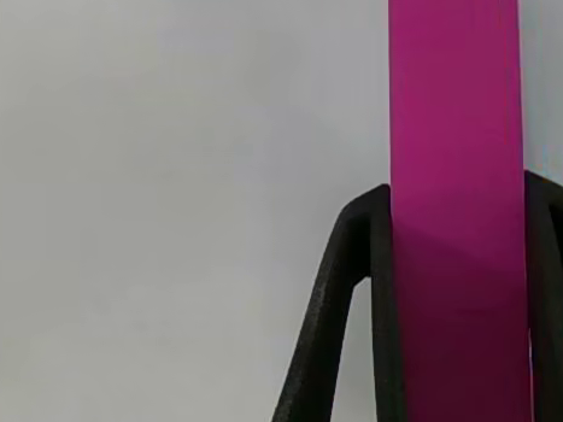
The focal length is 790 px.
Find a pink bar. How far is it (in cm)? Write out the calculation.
Location: (453, 158)
Endpoints: (390, 194), (524, 189)
Size in pixels = √((524 − 390)² + (194 − 189)²) = 134 px
True size ≈ 2.0 cm
Distance from the camera = focal length × true size / size in pixels = 790 × 2.0 / 134 = 11.8 cm
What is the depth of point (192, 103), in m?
0.21
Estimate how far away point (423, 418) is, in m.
0.12
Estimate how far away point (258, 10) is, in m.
0.21
